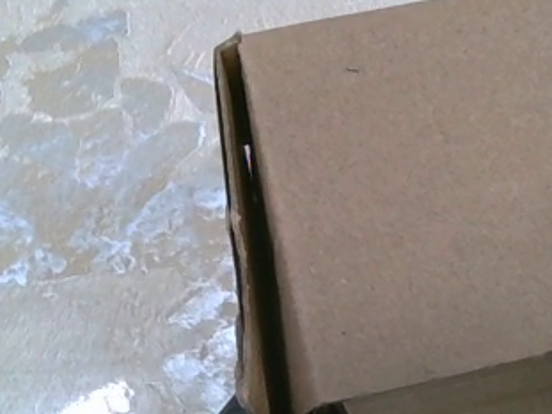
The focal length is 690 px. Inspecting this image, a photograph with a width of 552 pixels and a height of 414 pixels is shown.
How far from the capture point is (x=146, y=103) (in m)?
0.21

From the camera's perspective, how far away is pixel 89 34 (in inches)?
8.56

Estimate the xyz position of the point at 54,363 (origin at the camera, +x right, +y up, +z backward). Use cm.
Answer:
(-6.1, -4.3, -19.1)

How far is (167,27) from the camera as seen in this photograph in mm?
217

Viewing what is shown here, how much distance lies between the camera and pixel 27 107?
212 mm

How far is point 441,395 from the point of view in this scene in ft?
0.56

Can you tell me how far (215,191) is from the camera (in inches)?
7.95

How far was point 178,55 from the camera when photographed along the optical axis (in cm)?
21.4

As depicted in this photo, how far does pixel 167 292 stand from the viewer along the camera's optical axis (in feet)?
0.64

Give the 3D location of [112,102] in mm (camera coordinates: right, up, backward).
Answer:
(-47, 30, -211)

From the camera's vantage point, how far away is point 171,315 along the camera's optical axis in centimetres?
19.3

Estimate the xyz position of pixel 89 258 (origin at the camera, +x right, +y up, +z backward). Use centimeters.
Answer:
(-5.2, -1.5, -19.8)

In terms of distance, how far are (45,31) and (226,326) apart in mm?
105

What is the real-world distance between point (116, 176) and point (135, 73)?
0.03 metres
